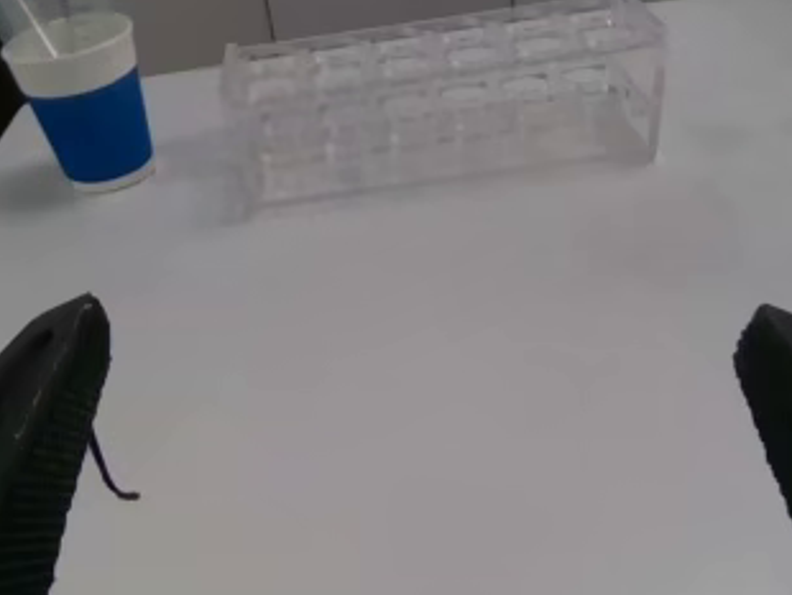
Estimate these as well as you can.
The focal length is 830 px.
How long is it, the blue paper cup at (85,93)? 10.2 cm
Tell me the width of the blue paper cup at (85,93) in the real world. 6.2 cm
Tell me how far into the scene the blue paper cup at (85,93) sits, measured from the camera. 48.0 cm
